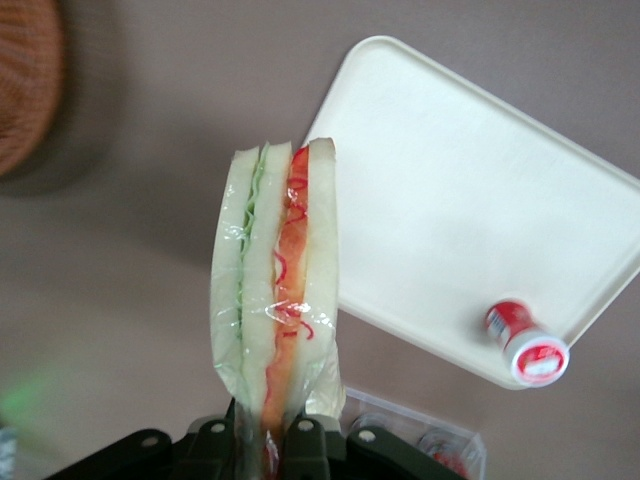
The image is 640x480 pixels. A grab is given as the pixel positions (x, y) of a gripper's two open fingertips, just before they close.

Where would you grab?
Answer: [[493, 365], [563, 326]]

